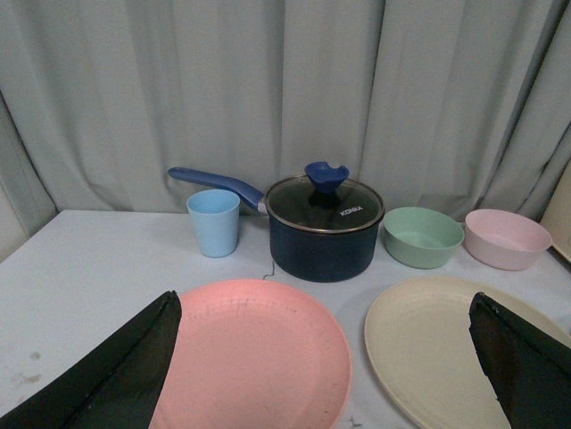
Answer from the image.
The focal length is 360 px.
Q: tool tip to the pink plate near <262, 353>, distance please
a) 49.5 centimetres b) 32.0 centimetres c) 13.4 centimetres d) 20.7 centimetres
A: b
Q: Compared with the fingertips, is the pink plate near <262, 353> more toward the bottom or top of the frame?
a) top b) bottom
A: b
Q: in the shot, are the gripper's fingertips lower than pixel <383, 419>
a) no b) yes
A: a
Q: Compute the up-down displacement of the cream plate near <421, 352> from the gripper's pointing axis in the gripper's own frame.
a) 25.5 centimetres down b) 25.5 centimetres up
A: a
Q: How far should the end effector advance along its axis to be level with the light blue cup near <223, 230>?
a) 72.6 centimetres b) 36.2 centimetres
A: b
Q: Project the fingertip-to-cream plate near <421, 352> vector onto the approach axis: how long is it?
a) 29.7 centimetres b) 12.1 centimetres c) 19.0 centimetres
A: c
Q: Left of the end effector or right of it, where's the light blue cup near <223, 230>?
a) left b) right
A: a
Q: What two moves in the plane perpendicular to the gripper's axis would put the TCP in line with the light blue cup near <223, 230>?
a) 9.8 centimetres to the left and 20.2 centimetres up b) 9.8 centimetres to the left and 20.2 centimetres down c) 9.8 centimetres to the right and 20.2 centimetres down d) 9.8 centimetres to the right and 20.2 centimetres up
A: b
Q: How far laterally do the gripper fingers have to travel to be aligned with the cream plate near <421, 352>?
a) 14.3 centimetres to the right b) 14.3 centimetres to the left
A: a
